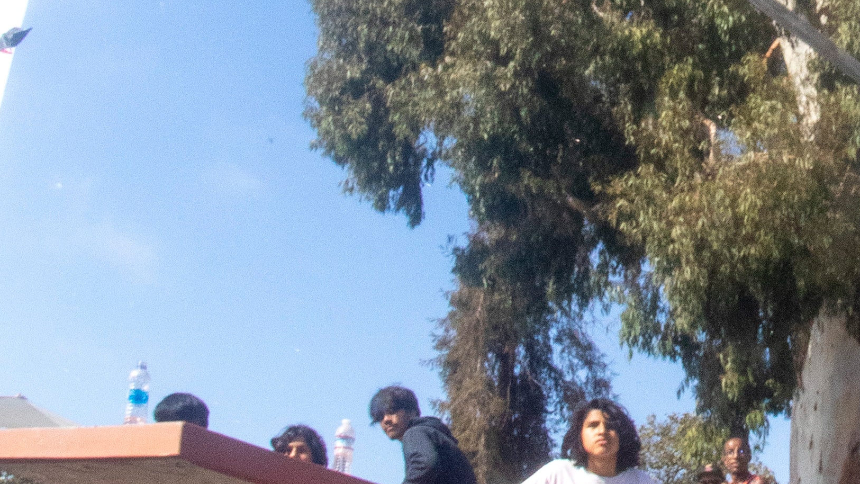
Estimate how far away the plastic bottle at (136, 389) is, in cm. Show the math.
Endpoints: (140, 363), (136, 424)
Physical span ≈ 15.9 cm
Apparent span = √((140 - 136)² + (424 - 363)²) = 61 px
Focal length ≈ 1330 px
Depth = focal length · physical span / apparent span = 1330 · 15.9 / 61 = 346.7 cm
